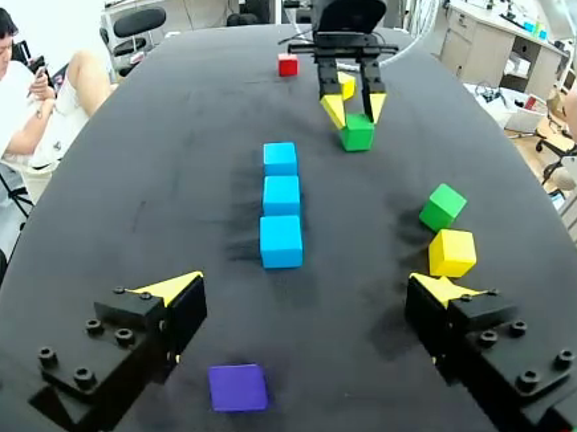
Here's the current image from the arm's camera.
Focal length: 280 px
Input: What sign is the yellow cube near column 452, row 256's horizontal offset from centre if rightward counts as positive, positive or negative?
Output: positive
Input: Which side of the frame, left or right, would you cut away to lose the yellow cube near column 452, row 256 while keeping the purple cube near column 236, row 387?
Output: right
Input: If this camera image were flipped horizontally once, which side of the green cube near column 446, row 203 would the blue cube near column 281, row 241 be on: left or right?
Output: right
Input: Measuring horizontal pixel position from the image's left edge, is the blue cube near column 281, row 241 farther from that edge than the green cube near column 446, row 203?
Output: no
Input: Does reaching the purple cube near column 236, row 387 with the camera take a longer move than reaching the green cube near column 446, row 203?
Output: no
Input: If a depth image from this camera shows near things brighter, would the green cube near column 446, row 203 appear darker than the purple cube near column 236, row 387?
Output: yes
